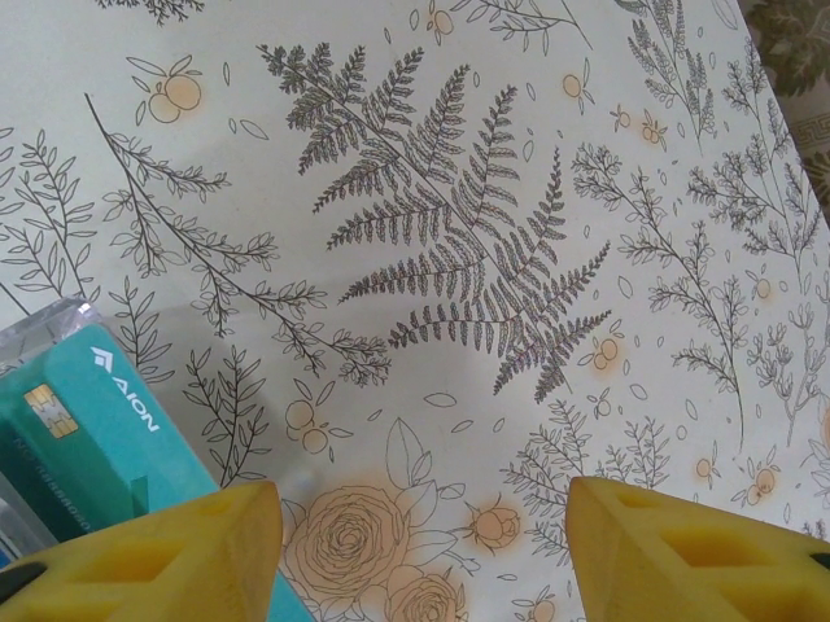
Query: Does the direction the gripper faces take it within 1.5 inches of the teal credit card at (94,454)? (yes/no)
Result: No.
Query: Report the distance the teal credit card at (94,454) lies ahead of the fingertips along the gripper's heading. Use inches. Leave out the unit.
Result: 0.4
